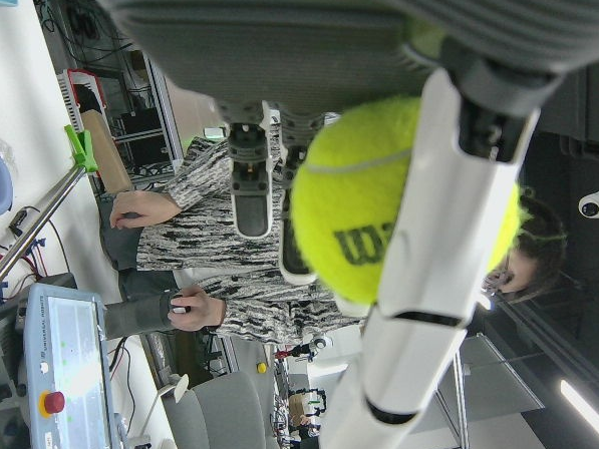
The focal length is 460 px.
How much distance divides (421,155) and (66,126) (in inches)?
42.75

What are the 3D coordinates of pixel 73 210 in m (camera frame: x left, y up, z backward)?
(0.479, 0.029, -0.990)

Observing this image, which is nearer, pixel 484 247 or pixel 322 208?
pixel 484 247

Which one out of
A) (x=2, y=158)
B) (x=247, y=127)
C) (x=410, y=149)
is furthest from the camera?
(x=2, y=158)

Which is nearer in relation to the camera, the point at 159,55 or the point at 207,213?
the point at 159,55

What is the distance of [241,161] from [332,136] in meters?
0.101

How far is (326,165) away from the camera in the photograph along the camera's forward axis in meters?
0.099

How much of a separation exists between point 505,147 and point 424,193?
0.046 feet

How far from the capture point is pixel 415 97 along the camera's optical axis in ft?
0.310

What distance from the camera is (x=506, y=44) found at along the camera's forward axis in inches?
2.32

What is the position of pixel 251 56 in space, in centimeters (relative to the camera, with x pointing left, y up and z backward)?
(0.9, 3.1, -8.6)

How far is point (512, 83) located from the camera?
65mm

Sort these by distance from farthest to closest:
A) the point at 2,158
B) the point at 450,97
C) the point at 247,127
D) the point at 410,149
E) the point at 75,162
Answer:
the point at 75,162, the point at 2,158, the point at 247,127, the point at 410,149, the point at 450,97

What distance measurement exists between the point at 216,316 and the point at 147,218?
0.926 ft

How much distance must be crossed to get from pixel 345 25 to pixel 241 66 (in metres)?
0.023

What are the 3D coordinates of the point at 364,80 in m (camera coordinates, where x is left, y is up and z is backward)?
(-0.013, 0.029, -0.092)

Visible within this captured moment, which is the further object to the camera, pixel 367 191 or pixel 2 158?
pixel 2 158

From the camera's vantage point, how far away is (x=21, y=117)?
2.825ft

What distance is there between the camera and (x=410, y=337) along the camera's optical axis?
8.1 centimetres

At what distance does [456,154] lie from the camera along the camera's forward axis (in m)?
0.072

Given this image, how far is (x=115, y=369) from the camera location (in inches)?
40.63

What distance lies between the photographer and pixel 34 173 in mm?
867

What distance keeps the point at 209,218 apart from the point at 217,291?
7.17 inches
